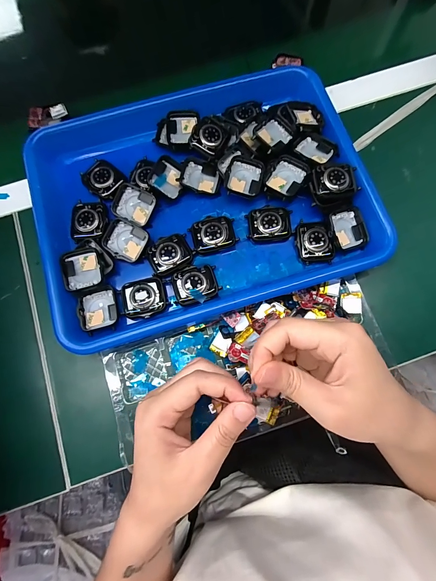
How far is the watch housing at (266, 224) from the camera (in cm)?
29.7
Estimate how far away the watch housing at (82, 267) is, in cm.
28.7
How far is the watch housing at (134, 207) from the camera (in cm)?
30.2
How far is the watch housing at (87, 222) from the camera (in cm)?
30.2
